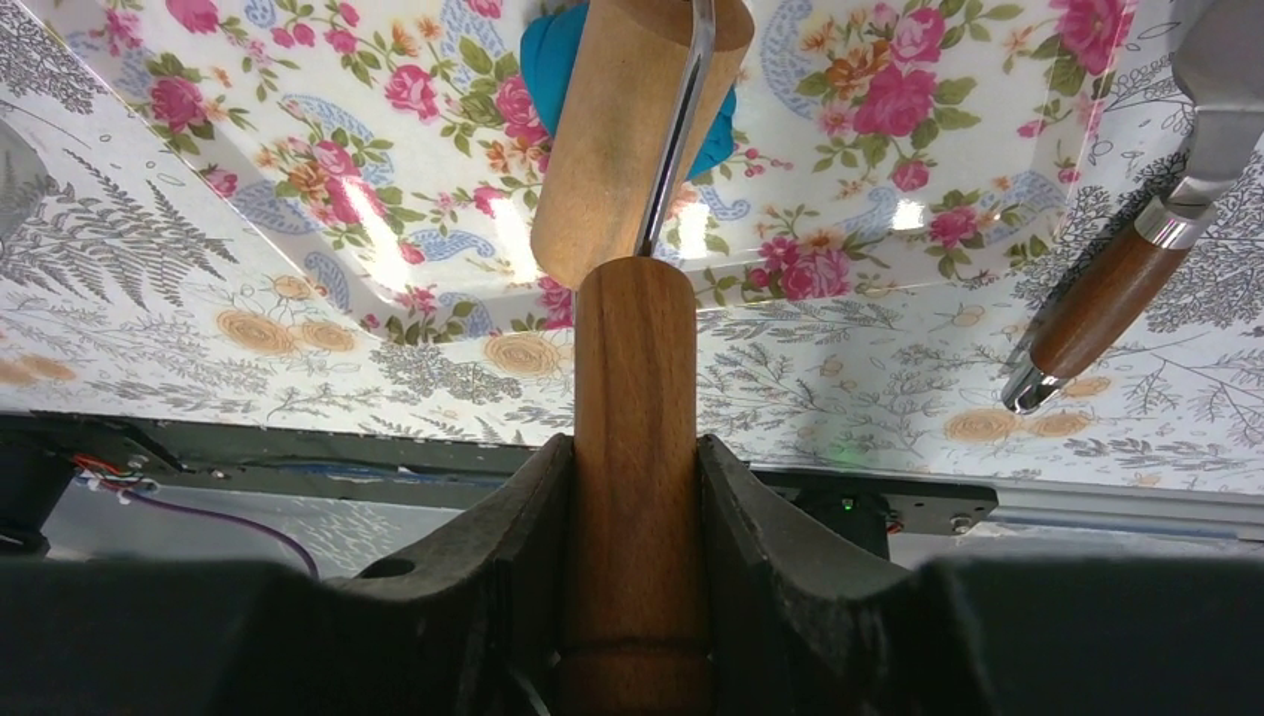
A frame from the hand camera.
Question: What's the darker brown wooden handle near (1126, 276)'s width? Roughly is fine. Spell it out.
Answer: twenty-five millimetres

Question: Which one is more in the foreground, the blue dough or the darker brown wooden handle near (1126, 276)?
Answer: the blue dough

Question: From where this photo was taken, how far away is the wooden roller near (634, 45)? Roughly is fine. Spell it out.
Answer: one hundred forty-eight millimetres

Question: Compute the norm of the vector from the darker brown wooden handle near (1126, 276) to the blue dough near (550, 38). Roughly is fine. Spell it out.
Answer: two hundred seventeen millimetres

